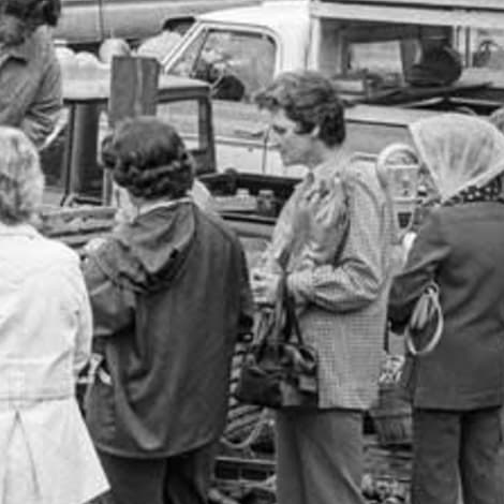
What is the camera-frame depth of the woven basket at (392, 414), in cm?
960.2
